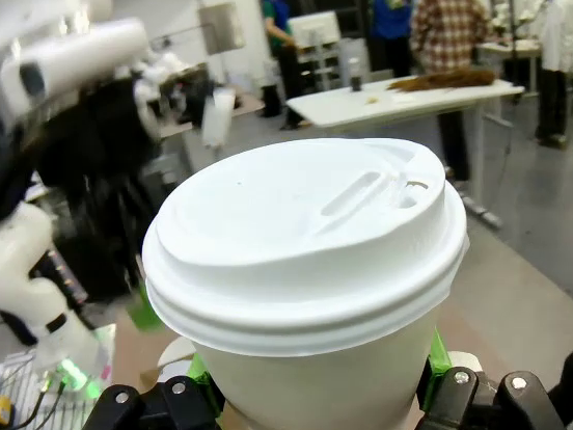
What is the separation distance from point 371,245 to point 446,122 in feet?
8.561

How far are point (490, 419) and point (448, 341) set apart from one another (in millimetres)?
484

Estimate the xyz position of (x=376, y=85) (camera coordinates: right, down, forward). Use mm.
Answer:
(493, -719, 1978)

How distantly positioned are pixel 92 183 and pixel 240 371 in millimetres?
176

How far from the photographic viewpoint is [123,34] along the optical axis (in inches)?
6.85

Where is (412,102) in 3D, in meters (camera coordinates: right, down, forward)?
(0.566, -0.513, 1.598)

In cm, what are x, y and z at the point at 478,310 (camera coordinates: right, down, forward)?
(89.5, 44.0, 157.5)

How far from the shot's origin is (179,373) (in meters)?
0.102

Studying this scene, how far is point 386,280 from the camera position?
0.224ft

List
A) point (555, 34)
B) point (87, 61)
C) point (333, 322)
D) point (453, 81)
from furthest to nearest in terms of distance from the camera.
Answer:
point (555, 34)
point (453, 81)
point (87, 61)
point (333, 322)

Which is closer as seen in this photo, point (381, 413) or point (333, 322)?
point (333, 322)

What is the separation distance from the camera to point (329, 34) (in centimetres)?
433.0

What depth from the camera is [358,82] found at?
190.1 centimetres

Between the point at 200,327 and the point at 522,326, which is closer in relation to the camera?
the point at 200,327

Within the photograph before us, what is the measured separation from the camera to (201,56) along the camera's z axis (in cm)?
502.1

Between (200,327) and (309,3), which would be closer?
(200,327)

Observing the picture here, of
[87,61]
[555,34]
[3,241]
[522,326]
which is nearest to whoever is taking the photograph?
[87,61]

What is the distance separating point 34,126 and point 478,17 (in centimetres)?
257.1

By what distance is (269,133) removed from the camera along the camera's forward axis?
13.837 ft

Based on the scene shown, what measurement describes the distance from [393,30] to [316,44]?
3.317 feet

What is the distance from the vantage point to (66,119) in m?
0.185

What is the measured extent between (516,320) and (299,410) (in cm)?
176.9

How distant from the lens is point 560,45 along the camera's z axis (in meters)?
2.420
